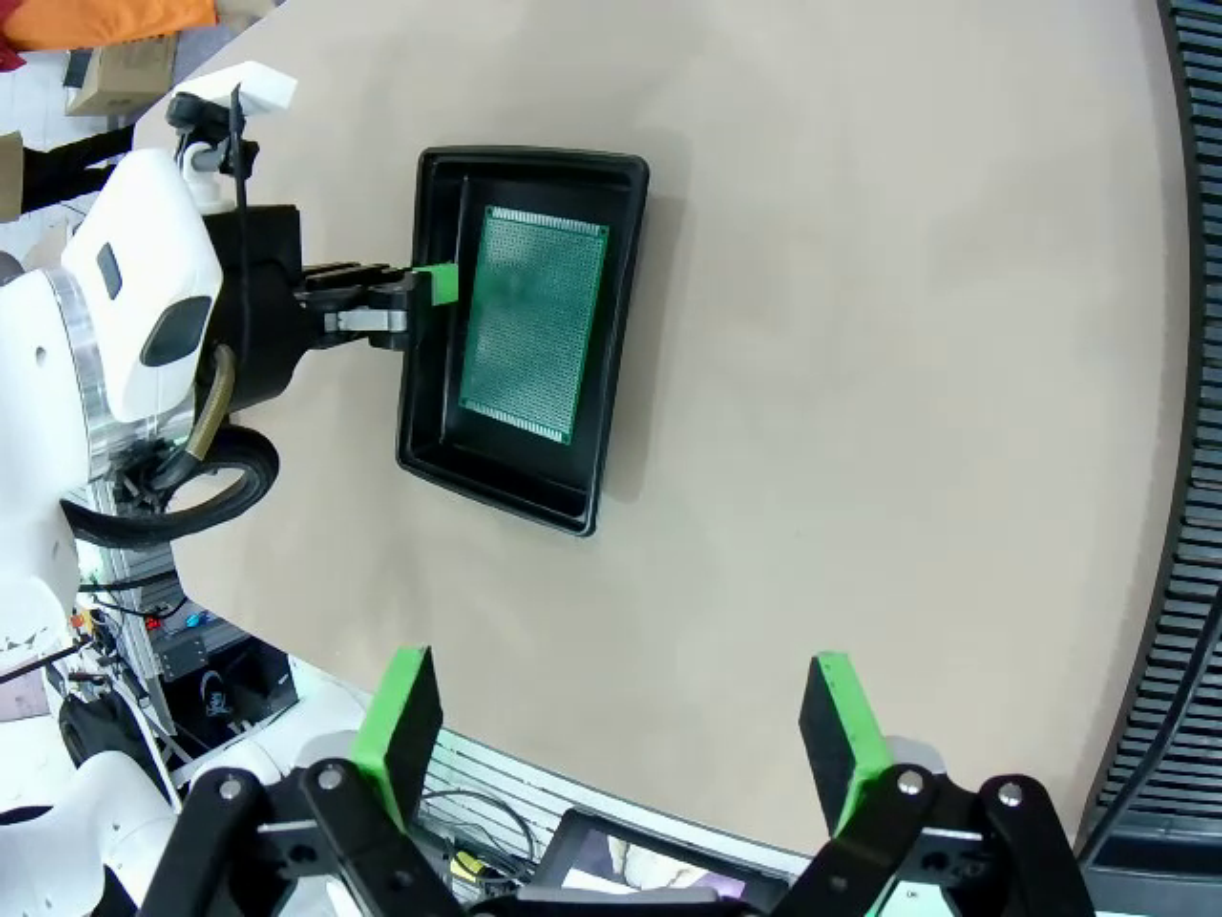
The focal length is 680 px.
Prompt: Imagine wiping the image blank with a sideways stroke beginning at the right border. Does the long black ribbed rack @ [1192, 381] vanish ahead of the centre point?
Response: yes

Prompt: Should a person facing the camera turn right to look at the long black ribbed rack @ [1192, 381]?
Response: no

